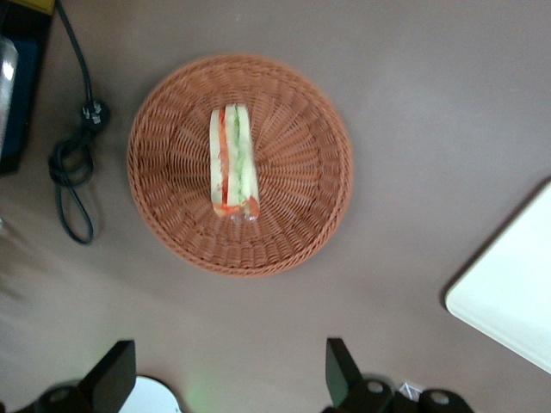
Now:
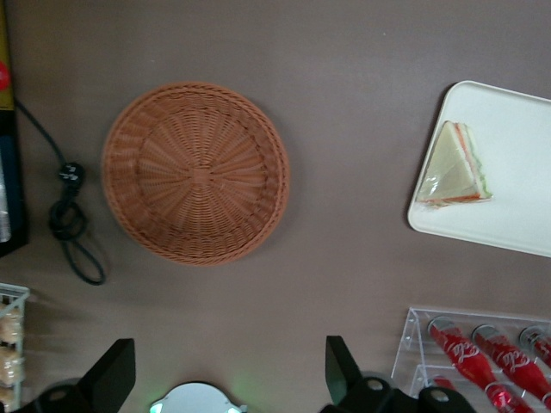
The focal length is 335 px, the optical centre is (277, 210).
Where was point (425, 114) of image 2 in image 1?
[514, 196]
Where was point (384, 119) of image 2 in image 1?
[468, 183]
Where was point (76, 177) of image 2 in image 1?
[98, 121]
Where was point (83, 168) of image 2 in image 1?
[110, 112]
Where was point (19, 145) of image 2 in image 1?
[44, 57]
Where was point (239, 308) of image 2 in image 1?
[228, 322]
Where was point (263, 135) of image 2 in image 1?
[334, 154]
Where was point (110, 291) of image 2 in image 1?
[93, 255]
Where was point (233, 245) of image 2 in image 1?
[249, 261]
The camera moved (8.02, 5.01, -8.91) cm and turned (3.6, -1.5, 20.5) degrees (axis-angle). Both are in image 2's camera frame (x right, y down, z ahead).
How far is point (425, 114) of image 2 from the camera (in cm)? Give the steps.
Match in image 1: (514, 196)
Lens distortion: small
Without the rotation = (514, 196) rotated by (-3.6, 1.5, -20.5) degrees = (509, 132)
Disparity in x = 509 - 425 = 84 px
Pixels from centre = 509 - 277 = 232 px
Depth = (focal length * move right - pixels from centre * move ahead) / disparity = (335 * 8.02 - 232 * (-8.91)) / 84 = (2686.7 - (-2067.12)) / 84 = 4753.82 / 84 = 56.6 cm
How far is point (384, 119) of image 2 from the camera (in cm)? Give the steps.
Match in image 1: (468, 183)
Lens distortion: small
Without the rotation = (468, 183) rotated by (-3.6, 1.5, -20.5) degrees = (460, 136)
Disparity in x = 460 - 384 = 76 px
Pixels from centre = 460 - 277 = 183 px
Depth = (focal length * move right - pixels from centre * move ahead) / disparity = (335 * 8.02 - 183 * (-8.91)) / 76 = (2686.7 - (-1630.53)) / 76 = 4317.23 / 76 = 56.8 cm
